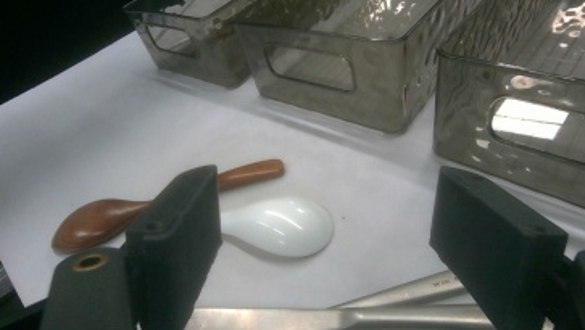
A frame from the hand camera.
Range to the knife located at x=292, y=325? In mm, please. Looks like 167 millimeters.
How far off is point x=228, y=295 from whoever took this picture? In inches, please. Its depth is about 8.0 inches.
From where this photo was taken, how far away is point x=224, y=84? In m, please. It's roughly 0.361 meters from the lens.
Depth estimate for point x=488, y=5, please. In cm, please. Estimated at 21.6 centimeters.
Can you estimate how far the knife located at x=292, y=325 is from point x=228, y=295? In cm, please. Close to 5.2 centimeters.
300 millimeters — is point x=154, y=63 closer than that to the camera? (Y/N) N.
